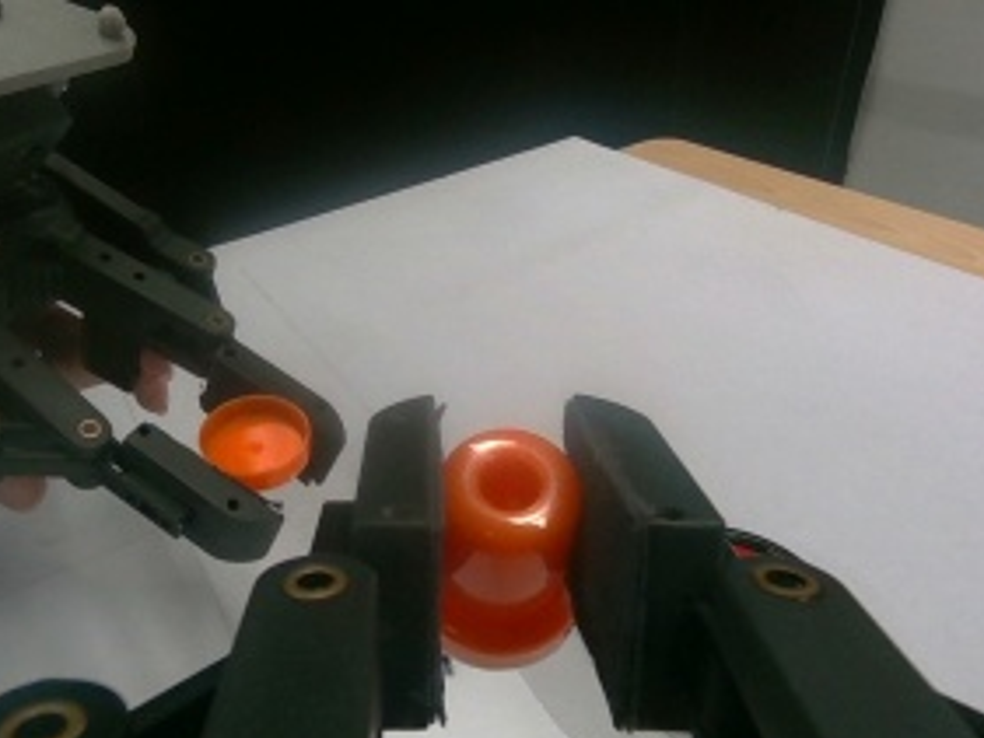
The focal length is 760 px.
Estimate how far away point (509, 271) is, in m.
0.433
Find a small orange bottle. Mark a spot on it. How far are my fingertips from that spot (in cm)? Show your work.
Where the fingertips would meet: at (496, 463), depth ≈ 11.2 cm
Small orange bottle: at (506, 543), depth ≈ 9.0 cm
Forward = object depth - fingertip depth = 9.0 - 11.2 = -2.2 cm
Right of the fingertips ≈ -0.1 cm
Down from the fingertips ≈ 0.8 cm
Straight-line distance = sqrt(forward^2 + right^2 + down^2) = sqrt((-2.2)^2 + (-0.1)^2 + 0.8^2) = 2.3 cm
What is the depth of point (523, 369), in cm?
35.4
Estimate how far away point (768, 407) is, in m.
0.315
